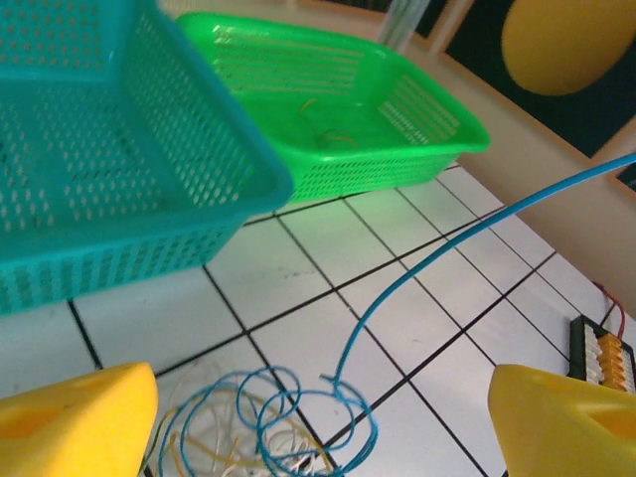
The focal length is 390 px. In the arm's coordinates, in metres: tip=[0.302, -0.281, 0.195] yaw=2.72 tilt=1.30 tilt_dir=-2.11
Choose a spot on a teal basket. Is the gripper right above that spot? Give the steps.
Teal basket: at (135, 166)
Going straight down, the gripper lands: below the image
Gap right in the image: about -0.120 m
Gap up in the image: about 0.276 m
Image right, in the arm's axes = (cos(yaw), sin(yaw)) = (cos(2.72), sin(2.72)) = (-0.912, 0.409)
Image up, in the arm's axes = (-sin(yaw), cos(yaw)) = (-0.409, -0.912)
Move = gap right * image right + gap up * image up = -0.120 * (-0.912, 0.409) + 0.276 * (-0.409, -0.912) = (-0.003, -0.301) m
Goal = tip + move = (0.302, -0.281) + (-0.003, -0.301) = (0.299, -0.582) m
Distance to move = sqrt((-0.003)^2 + (-0.301)^2) = 0.301 m
Lined up (within 0.02 m)? 0.301 >= 0.02, so no
